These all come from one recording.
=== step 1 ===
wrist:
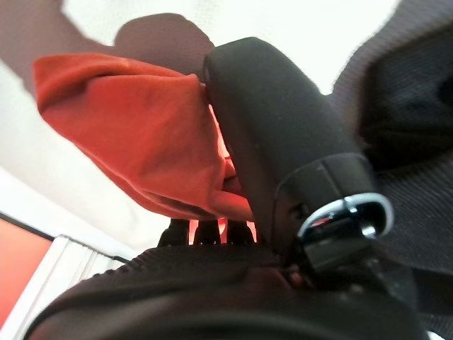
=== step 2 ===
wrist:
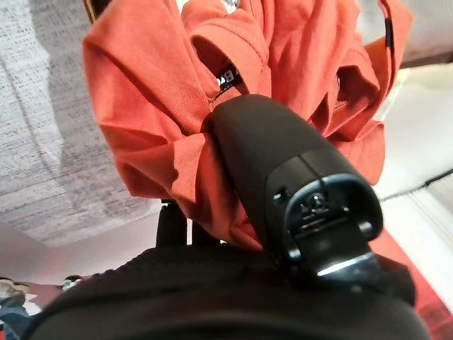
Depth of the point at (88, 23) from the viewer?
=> 65.5 centimetres
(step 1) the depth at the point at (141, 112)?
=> 10.2 centimetres
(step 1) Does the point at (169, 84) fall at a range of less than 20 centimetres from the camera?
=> yes
